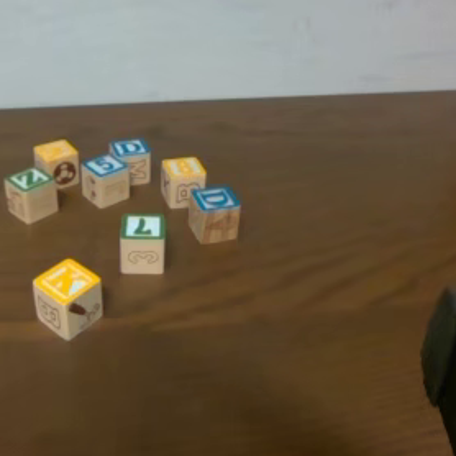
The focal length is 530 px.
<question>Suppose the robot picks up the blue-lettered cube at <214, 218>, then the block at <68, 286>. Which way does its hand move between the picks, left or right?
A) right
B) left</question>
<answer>B</answer>
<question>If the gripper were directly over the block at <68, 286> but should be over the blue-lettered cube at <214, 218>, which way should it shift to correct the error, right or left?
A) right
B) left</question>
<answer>A</answer>
